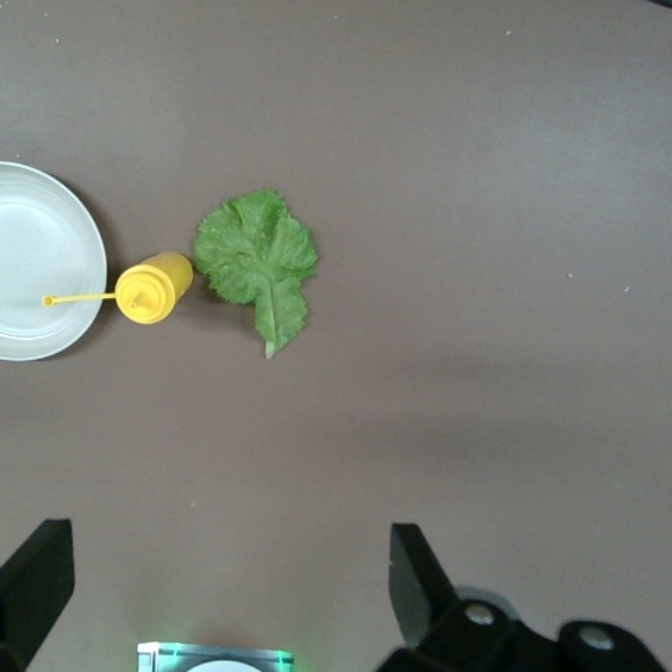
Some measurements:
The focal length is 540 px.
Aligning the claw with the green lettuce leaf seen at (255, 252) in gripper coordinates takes 0.2 centimetres left and 10.1 centimetres up.
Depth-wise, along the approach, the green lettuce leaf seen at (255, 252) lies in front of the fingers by 40.1 centimetres.
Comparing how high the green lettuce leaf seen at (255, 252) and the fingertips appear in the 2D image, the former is higher.
